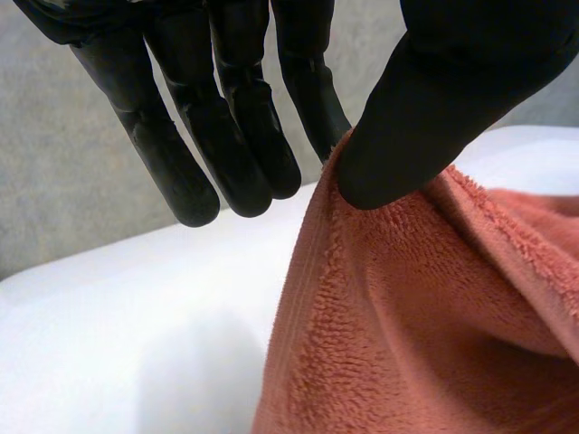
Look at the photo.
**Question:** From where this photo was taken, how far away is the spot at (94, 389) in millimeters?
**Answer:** 307 mm

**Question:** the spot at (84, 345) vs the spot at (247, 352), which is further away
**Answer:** the spot at (84, 345)

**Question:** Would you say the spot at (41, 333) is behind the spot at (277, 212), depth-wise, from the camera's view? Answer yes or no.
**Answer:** no

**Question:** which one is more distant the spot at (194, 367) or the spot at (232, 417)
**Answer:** the spot at (194, 367)

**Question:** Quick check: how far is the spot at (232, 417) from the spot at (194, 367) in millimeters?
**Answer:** 70 mm

